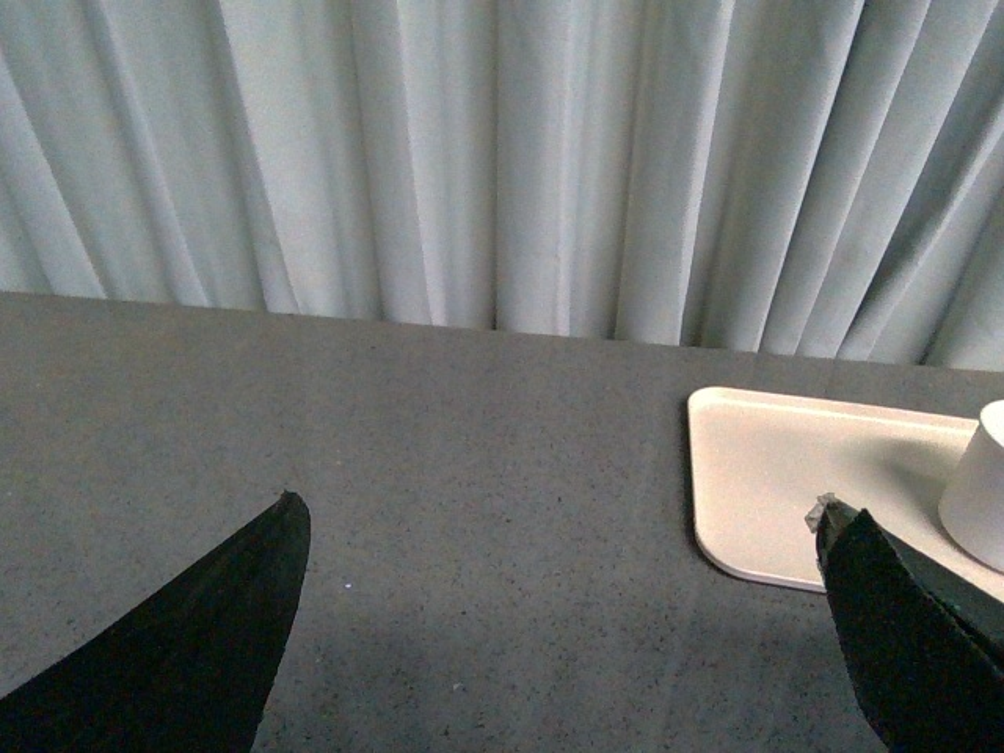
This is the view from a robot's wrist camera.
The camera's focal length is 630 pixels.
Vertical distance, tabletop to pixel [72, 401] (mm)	0
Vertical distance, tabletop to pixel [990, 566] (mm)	0
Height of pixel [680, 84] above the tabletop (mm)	262
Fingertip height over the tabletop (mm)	236
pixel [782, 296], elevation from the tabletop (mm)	70
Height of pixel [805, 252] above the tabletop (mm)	120
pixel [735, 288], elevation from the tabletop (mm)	70
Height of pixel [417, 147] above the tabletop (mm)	199
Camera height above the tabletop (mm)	305
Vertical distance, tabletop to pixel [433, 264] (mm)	78
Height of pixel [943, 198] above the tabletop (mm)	178
